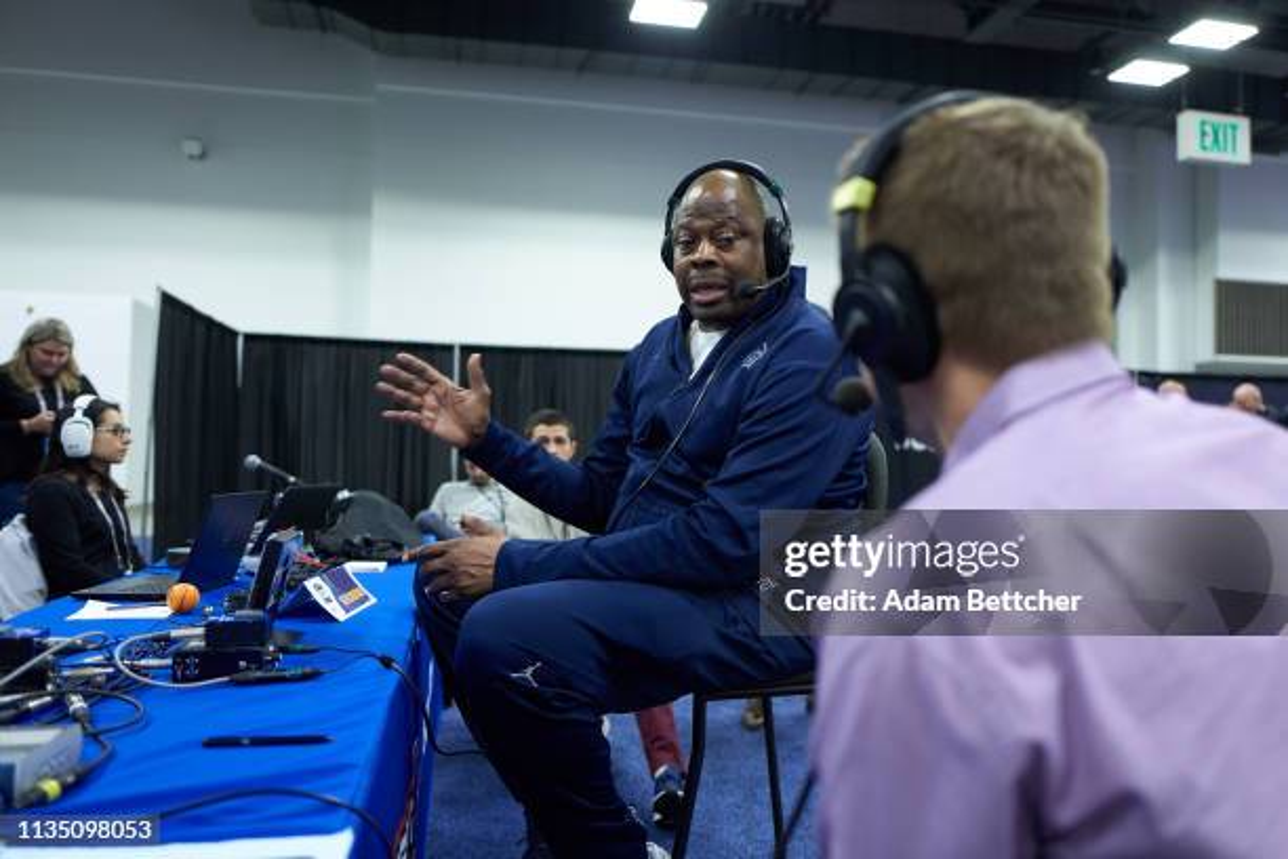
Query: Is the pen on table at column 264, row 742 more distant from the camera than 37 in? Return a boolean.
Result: True
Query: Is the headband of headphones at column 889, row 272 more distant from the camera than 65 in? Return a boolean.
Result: False
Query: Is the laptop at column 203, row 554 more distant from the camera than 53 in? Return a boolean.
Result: True
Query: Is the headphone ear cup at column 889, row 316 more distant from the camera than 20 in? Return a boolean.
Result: True
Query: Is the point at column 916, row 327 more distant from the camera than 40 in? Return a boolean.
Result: False
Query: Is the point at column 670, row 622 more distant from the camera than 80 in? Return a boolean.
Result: False
